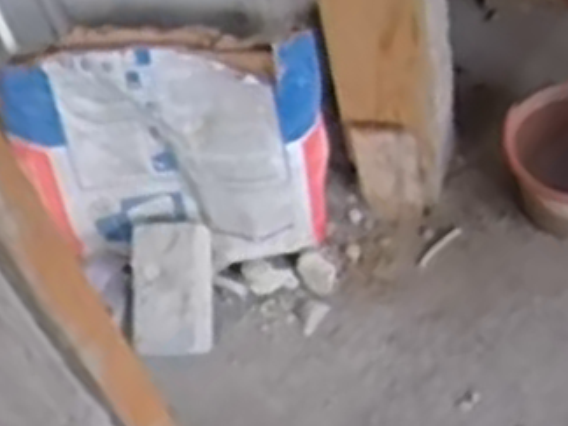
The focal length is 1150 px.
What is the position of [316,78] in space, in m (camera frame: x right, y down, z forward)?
(0.046, -0.179, 1.572)

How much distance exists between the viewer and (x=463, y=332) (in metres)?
1.65

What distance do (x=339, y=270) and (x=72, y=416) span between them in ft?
3.08

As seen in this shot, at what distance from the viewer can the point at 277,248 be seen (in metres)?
1.74

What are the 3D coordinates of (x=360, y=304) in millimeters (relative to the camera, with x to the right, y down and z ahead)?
(113, 135, 1709)

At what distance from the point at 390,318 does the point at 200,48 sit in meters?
0.47

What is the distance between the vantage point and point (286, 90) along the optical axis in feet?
5.07

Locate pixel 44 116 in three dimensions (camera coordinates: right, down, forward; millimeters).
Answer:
(-336, -134, 1739)

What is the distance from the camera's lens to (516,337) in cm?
162.9

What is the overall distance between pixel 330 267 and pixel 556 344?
1.184 feet

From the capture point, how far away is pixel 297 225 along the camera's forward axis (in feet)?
5.61

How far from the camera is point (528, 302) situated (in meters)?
1.64

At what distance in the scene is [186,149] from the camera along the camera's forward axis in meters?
1.65

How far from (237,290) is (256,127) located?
279 mm

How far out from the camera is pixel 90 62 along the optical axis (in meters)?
1.60

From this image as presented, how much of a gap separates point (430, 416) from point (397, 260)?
289 millimetres

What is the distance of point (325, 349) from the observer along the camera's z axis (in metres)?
1.69
